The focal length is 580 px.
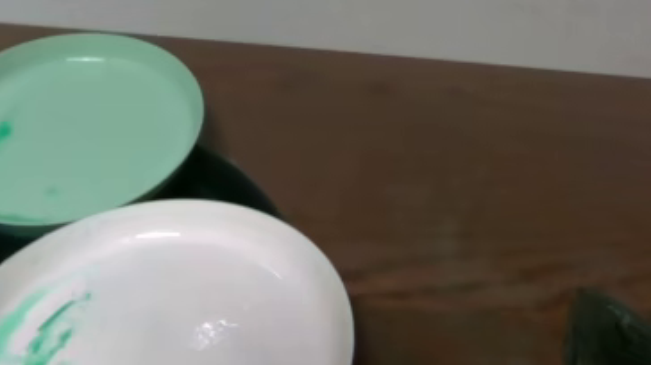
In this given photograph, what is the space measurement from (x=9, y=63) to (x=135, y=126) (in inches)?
4.37

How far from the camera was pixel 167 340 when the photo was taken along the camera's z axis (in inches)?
10.98

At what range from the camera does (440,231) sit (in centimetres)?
39.2

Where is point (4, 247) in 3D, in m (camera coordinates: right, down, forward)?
(-0.182, 0.038, 0.317)

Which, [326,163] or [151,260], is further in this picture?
[326,163]

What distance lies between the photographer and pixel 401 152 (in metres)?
0.463

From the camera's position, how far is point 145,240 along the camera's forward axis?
31.3cm

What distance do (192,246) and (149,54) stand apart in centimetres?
18.2

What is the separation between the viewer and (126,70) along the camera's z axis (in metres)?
0.425

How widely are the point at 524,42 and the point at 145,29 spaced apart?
0.393 metres

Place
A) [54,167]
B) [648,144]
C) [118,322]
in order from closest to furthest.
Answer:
[118,322] < [54,167] < [648,144]

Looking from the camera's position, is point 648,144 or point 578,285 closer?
point 578,285

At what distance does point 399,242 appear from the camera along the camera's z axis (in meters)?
0.378

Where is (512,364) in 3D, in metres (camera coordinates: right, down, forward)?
(0.093, 0.091, 0.313)

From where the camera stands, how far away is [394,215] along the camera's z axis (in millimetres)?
399

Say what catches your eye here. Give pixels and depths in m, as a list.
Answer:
- white plate [174, 317]: 0.289 m
- back plate [65, 129]: 0.385 m

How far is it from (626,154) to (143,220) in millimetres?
398

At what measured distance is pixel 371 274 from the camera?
351 millimetres
